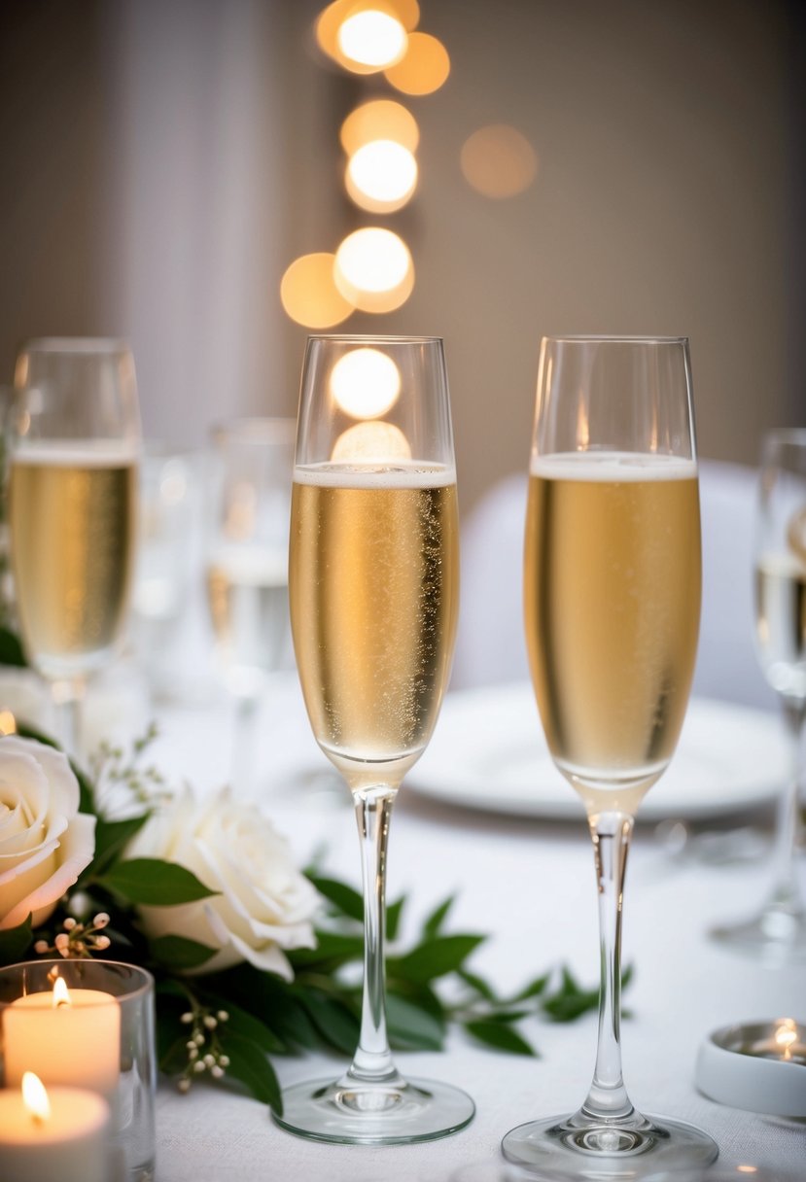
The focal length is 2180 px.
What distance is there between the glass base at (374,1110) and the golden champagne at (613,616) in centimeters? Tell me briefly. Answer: Estimated: 15.5 centimeters.
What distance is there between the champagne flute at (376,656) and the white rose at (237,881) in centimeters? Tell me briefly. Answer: Estimated: 8.1 centimeters.
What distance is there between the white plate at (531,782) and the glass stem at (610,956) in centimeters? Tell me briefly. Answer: Estimated: 34.1 centimeters.
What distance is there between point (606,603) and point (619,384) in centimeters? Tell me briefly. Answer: Estimated: 6.1 centimeters.
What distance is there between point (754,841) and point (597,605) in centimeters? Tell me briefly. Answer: Estimated: 32.2 centimeters.
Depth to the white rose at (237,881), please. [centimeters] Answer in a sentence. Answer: It's roughly 64.2 centimeters from the lens.
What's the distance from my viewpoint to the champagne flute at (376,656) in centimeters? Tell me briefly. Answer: 62.2 centimeters from the camera.
